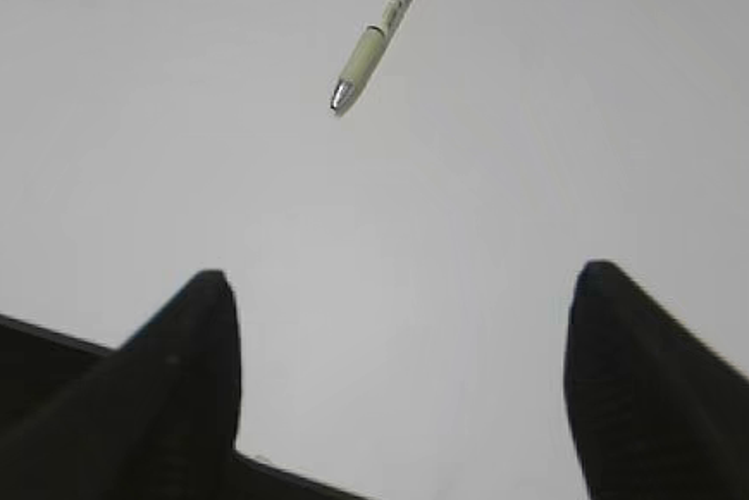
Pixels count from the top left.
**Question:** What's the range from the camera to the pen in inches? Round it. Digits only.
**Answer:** 18

